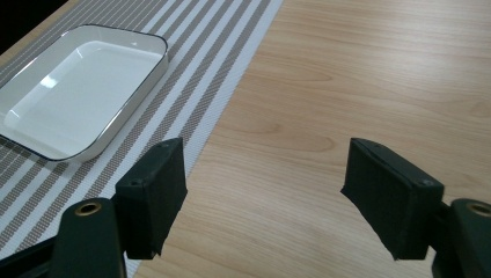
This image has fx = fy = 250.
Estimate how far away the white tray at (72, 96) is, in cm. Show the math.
Physical size ≈ 15.3 cm
Edges: (28, 149), (122, 30)
Size in pixels = √((122 − 28)² + (149 − 30)²) = 152 px
Depth = focal length × physical size ÷ size in pixels = 250 × 15.3 ÷ 152 = 25.2 cm
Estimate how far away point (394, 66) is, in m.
0.210
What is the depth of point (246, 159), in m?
0.186
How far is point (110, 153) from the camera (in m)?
0.210
